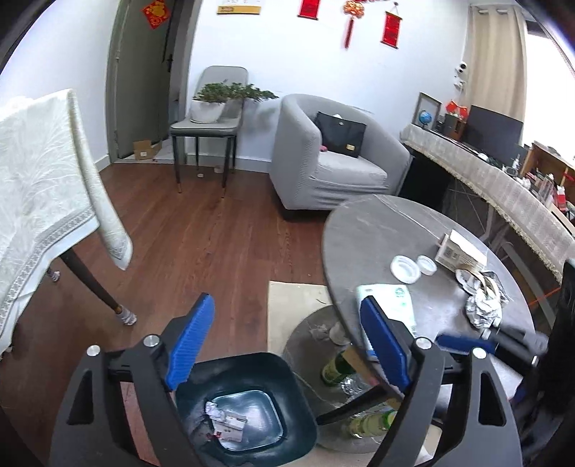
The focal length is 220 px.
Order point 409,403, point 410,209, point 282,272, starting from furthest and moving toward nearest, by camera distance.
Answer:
point 282,272, point 410,209, point 409,403

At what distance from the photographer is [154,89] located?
1.65 m

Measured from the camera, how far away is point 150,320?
629 mm

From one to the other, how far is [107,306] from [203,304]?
840 millimetres

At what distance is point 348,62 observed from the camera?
45.71 inches

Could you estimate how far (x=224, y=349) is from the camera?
620 mm

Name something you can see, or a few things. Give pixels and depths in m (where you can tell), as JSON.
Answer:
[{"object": "wipes pack", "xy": [389, 298], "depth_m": 0.190}, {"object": "plant", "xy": [208, 110], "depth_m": 1.083}, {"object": "small box", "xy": [226, 422], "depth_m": 0.416}, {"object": "dark teal trash bin", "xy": [248, 406], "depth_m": 0.480}, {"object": "small carton", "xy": [458, 249]}, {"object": "white cloth", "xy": [39, 179]}]

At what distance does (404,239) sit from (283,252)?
2.432 feet

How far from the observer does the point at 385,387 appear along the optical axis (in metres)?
0.14

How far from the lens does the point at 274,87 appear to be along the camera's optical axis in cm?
129.8

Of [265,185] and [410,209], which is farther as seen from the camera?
[265,185]

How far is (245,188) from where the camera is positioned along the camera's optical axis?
1.46 m

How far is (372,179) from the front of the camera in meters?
1.13

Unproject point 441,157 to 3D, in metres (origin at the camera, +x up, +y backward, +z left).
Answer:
(0.510, -1.080, -0.996)

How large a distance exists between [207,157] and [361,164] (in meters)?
1.17

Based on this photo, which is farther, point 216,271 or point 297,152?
point 297,152

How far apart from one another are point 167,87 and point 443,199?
119.79 inches

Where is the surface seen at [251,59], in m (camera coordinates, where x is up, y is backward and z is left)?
(1.248, -1.156, 0.241)
